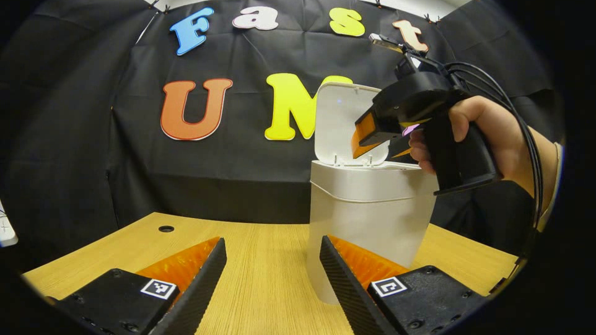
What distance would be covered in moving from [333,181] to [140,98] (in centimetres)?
79.8

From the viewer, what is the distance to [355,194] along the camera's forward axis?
0.226 m

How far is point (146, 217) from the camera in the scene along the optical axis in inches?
20.21

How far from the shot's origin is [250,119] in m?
0.663

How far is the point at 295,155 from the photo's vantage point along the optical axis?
2.261ft

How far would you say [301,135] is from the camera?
0.694 m

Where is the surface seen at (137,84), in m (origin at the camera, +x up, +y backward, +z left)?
(0.385, -0.539, 0.646)

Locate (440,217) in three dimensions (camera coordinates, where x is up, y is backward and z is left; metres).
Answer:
(-0.283, -0.760, -0.711)

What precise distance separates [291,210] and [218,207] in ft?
0.858

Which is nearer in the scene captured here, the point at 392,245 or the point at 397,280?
the point at 397,280

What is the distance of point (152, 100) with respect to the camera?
57.9 cm

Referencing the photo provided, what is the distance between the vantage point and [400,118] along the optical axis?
0.603ft

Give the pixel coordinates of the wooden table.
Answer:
[253, 315]

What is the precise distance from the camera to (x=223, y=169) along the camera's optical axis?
2.129 ft

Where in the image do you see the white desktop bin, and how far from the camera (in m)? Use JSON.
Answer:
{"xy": [364, 210], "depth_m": 0.226}

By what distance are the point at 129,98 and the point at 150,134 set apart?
0.701 ft

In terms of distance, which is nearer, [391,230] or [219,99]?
[391,230]

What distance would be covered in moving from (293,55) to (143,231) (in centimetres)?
88.9

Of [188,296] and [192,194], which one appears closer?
[188,296]
